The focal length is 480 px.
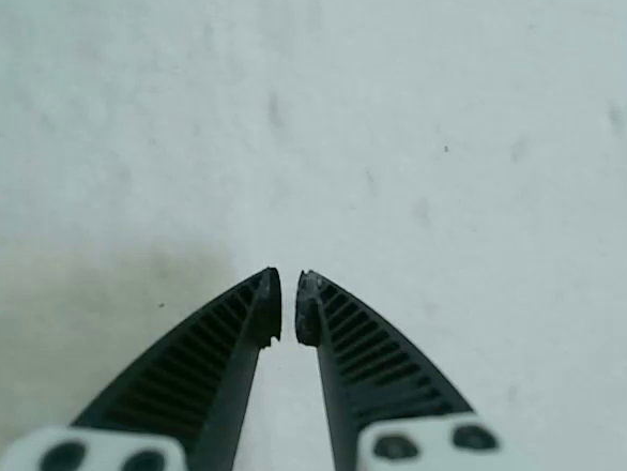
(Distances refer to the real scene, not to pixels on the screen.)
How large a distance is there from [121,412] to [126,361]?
2.27 inches

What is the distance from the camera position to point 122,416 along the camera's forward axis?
0.269 feet

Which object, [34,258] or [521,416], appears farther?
[521,416]

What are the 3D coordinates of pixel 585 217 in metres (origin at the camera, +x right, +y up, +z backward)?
(0.115, 0.008, -0.209)

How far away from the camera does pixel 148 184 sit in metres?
0.143

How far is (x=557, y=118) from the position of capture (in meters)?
0.209

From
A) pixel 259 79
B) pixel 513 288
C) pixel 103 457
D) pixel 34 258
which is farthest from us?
pixel 513 288

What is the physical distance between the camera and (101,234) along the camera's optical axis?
0.137 m

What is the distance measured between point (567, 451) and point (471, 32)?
16.8cm

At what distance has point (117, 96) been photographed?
14.2 cm

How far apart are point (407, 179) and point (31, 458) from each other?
5.59 inches

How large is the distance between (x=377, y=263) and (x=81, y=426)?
0.364 feet

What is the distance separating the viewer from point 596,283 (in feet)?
0.681

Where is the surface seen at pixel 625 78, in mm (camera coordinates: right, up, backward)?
(144, 73, -228)

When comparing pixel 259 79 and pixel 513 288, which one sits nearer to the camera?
pixel 259 79

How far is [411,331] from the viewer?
0.173 meters

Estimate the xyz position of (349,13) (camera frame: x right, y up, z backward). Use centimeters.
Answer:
(1.3, 8.0, -17.6)

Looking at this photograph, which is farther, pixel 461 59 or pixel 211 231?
pixel 461 59

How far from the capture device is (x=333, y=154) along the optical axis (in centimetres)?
16.8

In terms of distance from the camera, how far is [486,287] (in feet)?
0.611

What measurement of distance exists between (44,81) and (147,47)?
0.102 feet

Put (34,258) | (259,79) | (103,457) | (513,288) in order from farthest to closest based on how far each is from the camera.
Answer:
(513,288)
(259,79)
(34,258)
(103,457)
